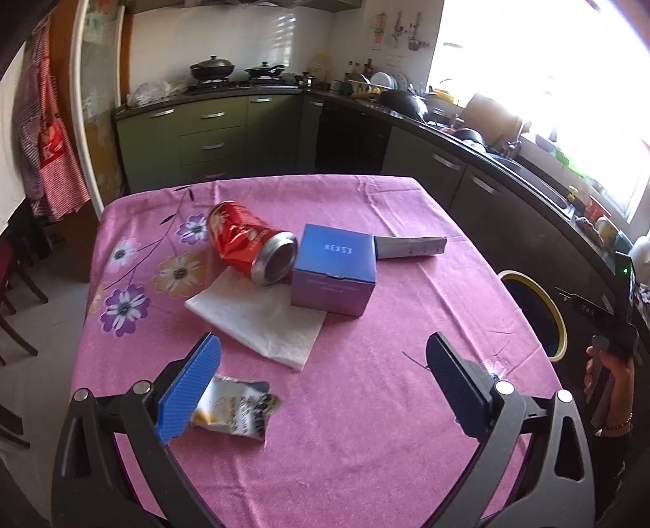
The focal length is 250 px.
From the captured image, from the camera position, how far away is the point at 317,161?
154.8 centimetres

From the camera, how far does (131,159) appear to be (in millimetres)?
1130

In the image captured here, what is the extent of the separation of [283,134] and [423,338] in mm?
1722

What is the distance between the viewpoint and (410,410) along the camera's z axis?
0.622 feet

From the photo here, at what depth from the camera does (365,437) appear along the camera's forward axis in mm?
170

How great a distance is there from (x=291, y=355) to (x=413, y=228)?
0.974 ft

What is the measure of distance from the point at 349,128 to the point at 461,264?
110.2 cm

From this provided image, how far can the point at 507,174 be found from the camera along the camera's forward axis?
1.948ft

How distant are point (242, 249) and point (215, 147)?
1531 millimetres

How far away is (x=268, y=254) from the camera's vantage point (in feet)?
0.77

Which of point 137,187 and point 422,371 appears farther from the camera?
point 137,187

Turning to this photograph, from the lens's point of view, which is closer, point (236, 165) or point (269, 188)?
point (269, 188)

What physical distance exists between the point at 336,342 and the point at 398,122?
1.00 meters

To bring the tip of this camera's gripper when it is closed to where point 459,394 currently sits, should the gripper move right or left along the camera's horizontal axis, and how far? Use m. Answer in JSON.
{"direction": "right", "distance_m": 0.051}

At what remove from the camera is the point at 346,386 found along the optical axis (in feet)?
0.67

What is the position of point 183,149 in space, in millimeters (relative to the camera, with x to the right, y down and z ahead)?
(-894, -748, 1296)

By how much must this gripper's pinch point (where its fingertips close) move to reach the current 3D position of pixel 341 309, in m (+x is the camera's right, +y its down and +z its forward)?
(0.020, 0.010, 0.122)

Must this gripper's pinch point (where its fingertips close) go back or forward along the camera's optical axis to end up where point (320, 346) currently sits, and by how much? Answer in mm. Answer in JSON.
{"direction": "forward", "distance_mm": 99}

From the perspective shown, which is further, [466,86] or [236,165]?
[236,165]

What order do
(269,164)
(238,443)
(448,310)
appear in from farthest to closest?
(269,164), (448,310), (238,443)

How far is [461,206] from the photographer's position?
78.4 centimetres

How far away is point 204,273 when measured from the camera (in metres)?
0.27

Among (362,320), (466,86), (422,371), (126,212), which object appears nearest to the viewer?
(422,371)

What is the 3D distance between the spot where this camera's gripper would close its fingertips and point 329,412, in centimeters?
10.3

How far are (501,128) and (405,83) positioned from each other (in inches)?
29.35

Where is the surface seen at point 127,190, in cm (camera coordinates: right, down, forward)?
(-132.8, -51.6, 126.3)

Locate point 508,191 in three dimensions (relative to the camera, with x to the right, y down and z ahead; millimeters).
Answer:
(585, -233, 600)
